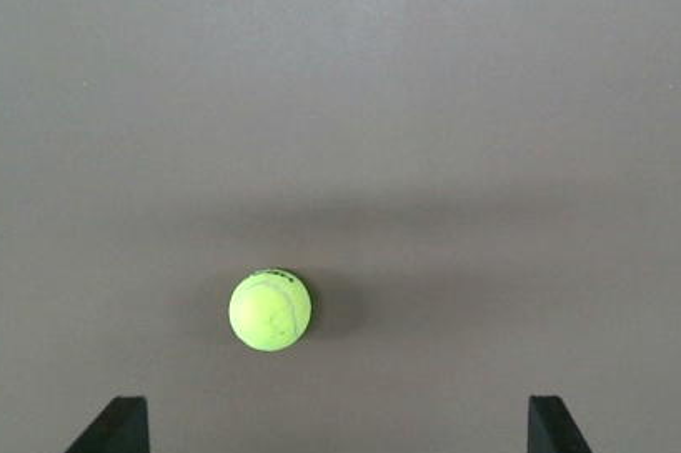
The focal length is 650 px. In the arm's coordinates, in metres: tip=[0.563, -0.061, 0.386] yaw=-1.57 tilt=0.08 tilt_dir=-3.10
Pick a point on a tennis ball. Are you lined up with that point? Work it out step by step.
Tennis ball: pixel (270, 310)
Spot straight below the gripper: (367, 160)
Gap right in the picture ≈ -0.077 m
Gap up in the picture ≈ -0.105 m
Picture right, in the arm's axes = (cos(yaw), sin(yaw)) = (cos(-1.57), sin(-1.57)) = (0.001, -1.000)
Picture up, in the arm's axes = (-sin(yaw), cos(yaw)) = (1.000, 0.001)
Move = gap right × picture right + gap up × picture up = -0.077 × (0.001, -1.000) + (-0.105) × (1.000, 0.001) = (-0.105, 0.077) m
Goal = tip + move = (0.563, -0.061) + (-0.105, 0.077) = (0.458, 0.016) m
Distance to move = √((-0.105)² + 0.077²) = 0.130 m
Lined up (within 0.02 m)? 0.130 ≥ 0.02, so no
